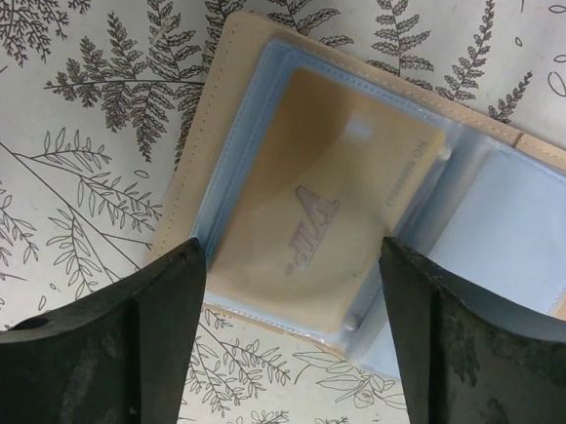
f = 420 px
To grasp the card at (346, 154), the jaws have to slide right.
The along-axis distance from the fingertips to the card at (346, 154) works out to 2 centimeters.
